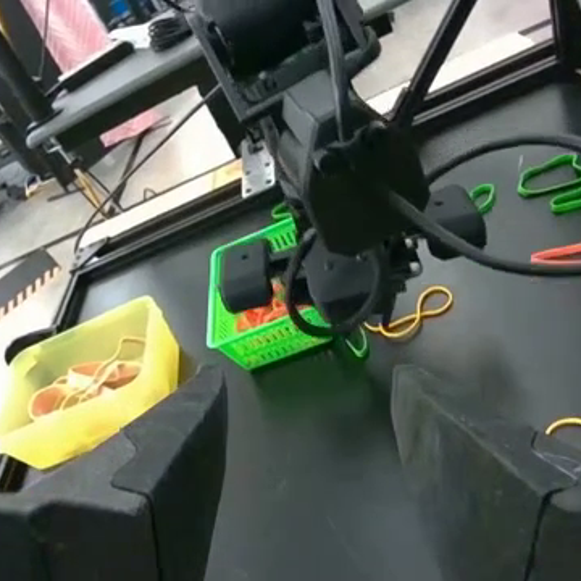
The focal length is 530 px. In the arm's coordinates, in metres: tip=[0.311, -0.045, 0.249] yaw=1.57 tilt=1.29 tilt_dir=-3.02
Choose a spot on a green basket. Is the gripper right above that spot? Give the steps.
Green basket: pixel (271, 341)
Where the gripper would land: below the picture
Error right in the picture ≈ -0.099 m
Error up in the picture ≈ 0.271 m
Picture right, in the arm's axes = (cos(yaw), sin(yaw)) = (cos(1.57), sin(1.57)) = (0.001, 1.000)
Picture up, in the arm's axes = (-sin(yaw), cos(yaw)) = (-1.000, 0.001)
Move = error right × picture right + error up × picture up = -0.099 × (0.001, 1.000) + 0.271 × (-1.000, 0.001) = (-0.271, -0.099) m
Goal = tip + move = (0.311, -0.045) + (-0.271, -0.099) = (0.040, -0.144) m
Length of the move = √((-0.271)² + (-0.099)²) = 0.289 m
Lined up (within 0.02 m)? 0.289 ≥ 0.02, so no
